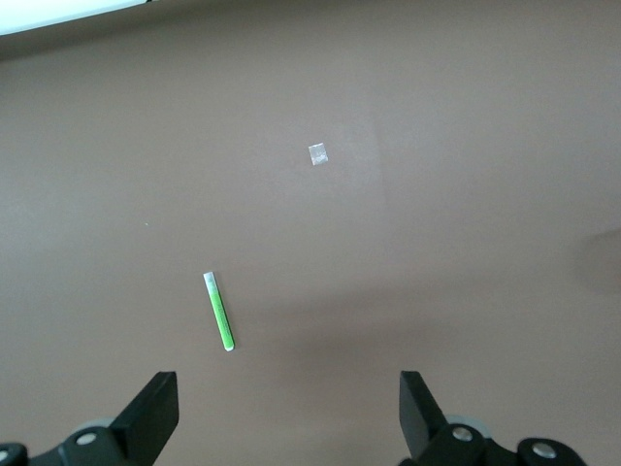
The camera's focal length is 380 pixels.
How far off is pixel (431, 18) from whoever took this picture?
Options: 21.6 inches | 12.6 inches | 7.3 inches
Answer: 21.6 inches
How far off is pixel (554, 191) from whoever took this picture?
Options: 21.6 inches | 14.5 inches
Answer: 21.6 inches
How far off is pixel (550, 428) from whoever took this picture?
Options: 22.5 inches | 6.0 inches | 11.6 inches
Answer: 22.5 inches
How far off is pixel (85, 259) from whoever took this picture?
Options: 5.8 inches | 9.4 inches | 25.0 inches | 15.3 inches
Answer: 25.0 inches
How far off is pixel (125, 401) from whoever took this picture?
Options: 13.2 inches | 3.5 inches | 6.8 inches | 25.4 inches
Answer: 25.4 inches
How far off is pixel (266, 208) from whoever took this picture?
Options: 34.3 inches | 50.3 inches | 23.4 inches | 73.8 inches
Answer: 23.4 inches
